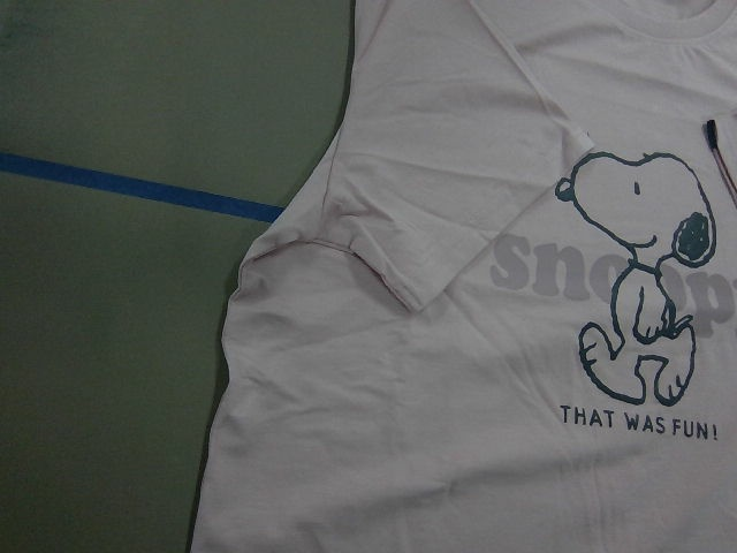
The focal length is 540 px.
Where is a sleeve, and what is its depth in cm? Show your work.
Position in the image: (454, 141)
Edge pixels: (352, 76), (500, 232)
Apparent size = √((500 − 352)² + (232 − 76)²) = 215 px
Actual size ≈ 13.3 cm
Depth = focal length × actual size ÷ apparent size = 540 × 13.3 ÷ 215 = 33.4 cm
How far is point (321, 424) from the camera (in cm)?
29.0
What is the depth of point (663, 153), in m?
0.371
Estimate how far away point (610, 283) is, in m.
0.342
